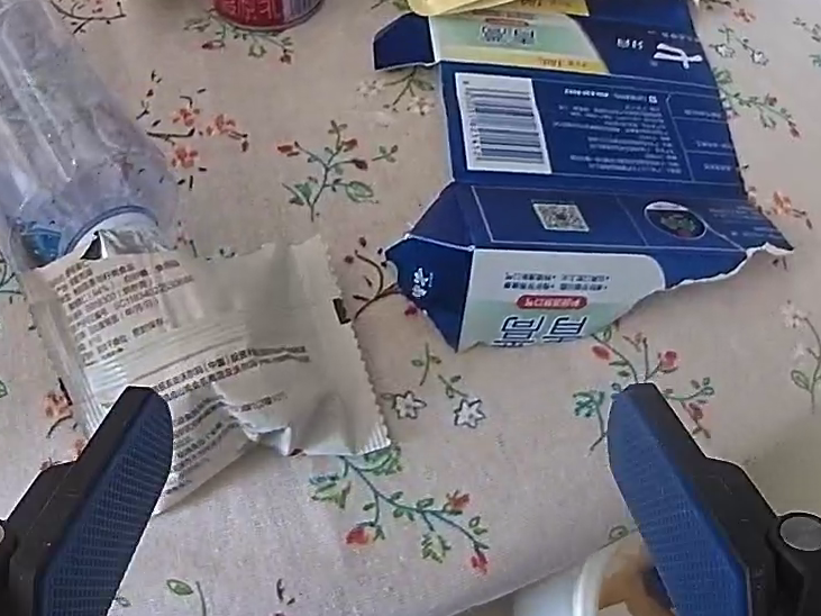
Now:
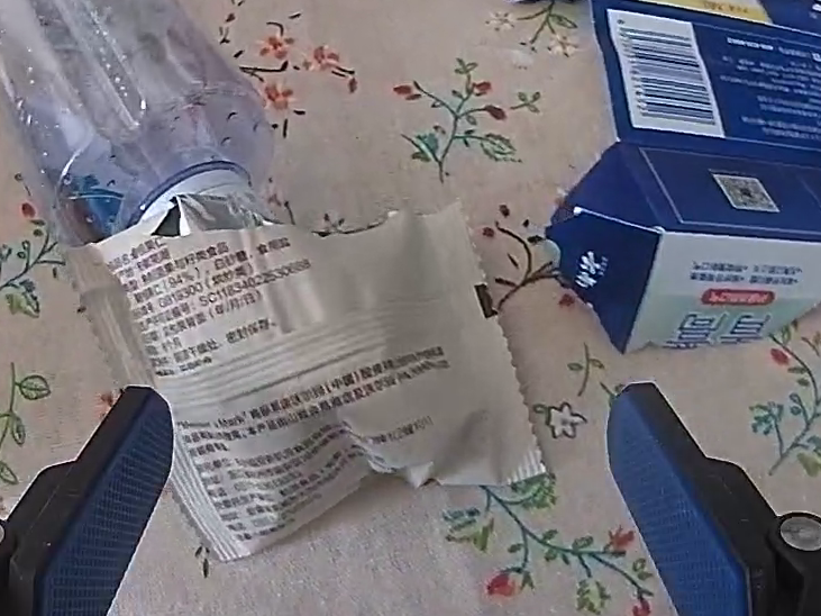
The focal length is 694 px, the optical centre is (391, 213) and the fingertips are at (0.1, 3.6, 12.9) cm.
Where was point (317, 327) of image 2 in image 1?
[198, 323]
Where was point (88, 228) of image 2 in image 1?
[34, 258]
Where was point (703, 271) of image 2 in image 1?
[515, 281]
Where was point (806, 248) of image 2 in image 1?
[614, 260]
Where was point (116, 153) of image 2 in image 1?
[55, 200]
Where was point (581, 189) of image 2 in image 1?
[422, 222]
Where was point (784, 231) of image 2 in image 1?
[592, 246]
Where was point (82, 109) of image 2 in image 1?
[29, 168]
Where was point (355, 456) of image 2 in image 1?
[234, 427]
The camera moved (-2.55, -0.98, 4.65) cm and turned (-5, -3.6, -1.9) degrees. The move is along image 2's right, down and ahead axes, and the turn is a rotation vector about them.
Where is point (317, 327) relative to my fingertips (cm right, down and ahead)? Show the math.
Match in image 1: (198, 323)
Lens distortion: too large to triangulate
Depth ~ 13.0 cm
Right of the camera = (x - centre x) * depth / focal length = (317 - 391) * 13.0 / 694 = -1.4 cm
Down from the camera = (y - centre y) * depth / focal length = (327 - 213) * 13.0 / 694 = 2.1 cm
From the fingertips = (right, down, depth) - fingertips = (-1.4, 2.1, 13.0) - (0.1, 3.6, 12.9) = (-1.5, -1.5, 0.1) cm
Between the fingers? maybe
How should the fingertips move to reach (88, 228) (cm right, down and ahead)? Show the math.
Match in image 1: (34, 258)
Lens distortion: large, but it mostly cancels out here
With the camera's turn undone = (34, 258) rotated by (5, 3.6, 1.9) degrees = (88, 186)
Parallax in y = 186 - 228 = -42 px
Pixels from centre = 186 - 213 = -27 px
Depth = (focal length * move down - pixels from centre * move ahead) / parallax = (694 * (-0.98) - (-27) * 4.65) / (-42) = (-680.12 - (-125.55)) / (-42) = -554.57 / (-42) = 13.2 cm
Right of the camera ~ -6.2 cm
Down from the camera ~ 0.3 cm
From the fingertips = (right, down, depth) - fingertips = (-6.2, 0.3, 13.2) - (0.1, 3.6, 12.9) = (-6.3, -3.3, 0.3) cm
Between the fingers? no
